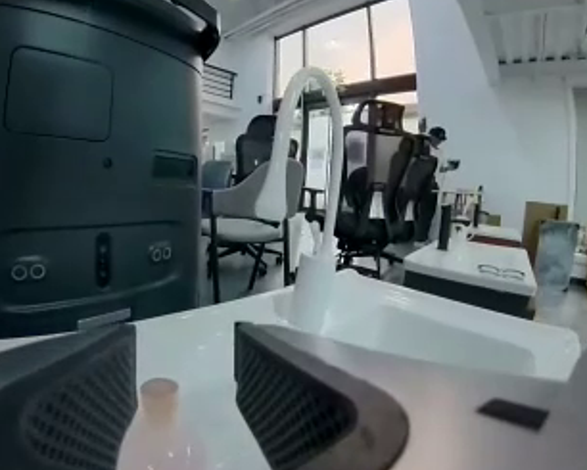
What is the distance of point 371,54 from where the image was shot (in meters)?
4.692

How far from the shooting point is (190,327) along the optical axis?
1.173 feet

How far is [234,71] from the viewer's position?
5822mm

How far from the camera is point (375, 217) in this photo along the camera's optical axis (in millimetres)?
1805

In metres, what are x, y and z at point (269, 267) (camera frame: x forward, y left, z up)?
(2.288, 0.178, -0.252)

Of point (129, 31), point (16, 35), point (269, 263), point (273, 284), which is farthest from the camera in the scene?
point (269, 263)

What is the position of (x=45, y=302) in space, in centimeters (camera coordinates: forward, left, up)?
(30.8, 33.5, -11.2)

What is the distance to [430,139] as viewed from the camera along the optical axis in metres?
2.251

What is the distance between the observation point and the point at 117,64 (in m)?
0.337

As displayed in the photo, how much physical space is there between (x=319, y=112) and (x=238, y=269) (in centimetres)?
430.6

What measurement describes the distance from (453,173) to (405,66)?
204.1cm

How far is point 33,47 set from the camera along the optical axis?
0.222 metres

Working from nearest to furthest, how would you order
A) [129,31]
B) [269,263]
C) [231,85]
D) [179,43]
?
[129,31]
[179,43]
[269,263]
[231,85]

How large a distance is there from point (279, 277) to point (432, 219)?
240.6cm

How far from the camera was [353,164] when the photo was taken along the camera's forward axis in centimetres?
174.7

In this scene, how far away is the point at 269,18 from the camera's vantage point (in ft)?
16.105

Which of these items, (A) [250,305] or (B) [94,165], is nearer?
(B) [94,165]

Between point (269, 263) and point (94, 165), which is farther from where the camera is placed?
point (269, 263)

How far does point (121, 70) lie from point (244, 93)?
20.443 ft

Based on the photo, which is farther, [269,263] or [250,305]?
[269,263]

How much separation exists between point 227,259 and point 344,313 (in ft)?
6.159

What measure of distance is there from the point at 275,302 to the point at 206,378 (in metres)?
0.210

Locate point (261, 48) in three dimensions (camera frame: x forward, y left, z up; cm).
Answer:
(552.1, 44.6, 395.2)
